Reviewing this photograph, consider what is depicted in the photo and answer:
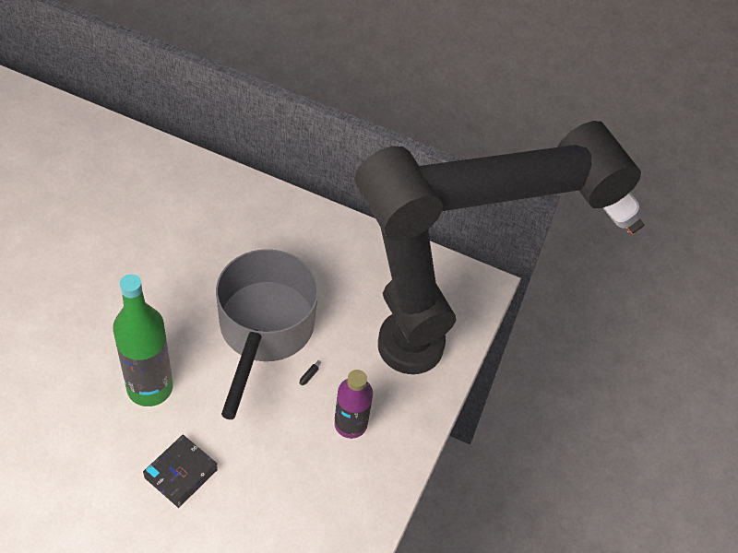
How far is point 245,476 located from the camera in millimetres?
1641

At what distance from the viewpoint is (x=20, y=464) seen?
1.62 metres

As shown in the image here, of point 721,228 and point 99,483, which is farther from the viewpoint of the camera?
point 721,228

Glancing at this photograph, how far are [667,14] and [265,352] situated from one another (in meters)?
2.53

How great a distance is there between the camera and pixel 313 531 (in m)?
1.60

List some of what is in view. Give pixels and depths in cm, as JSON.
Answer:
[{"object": "box", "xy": [180, 471], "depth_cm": 160.7}, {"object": "plug", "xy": [310, 373], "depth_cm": 174.2}]

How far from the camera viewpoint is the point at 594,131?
1.51 m

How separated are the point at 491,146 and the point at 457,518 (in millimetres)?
1238

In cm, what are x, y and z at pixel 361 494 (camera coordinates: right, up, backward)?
(-1.2, -34.4, -163.9)

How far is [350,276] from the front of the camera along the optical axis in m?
1.88

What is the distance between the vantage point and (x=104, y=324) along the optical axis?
1.78m

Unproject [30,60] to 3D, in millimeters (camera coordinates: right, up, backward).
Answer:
(-718, 459, -2208)

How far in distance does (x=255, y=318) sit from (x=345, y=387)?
0.908 ft

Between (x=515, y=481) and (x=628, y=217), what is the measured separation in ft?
3.72

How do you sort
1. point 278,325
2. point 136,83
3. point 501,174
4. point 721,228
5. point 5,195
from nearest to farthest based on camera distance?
1. point 501,174
2. point 278,325
3. point 5,195
4. point 136,83
5. point 721,228

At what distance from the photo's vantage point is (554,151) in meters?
1.48

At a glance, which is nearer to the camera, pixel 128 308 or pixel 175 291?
pixel 128 308

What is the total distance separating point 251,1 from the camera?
353.9cm
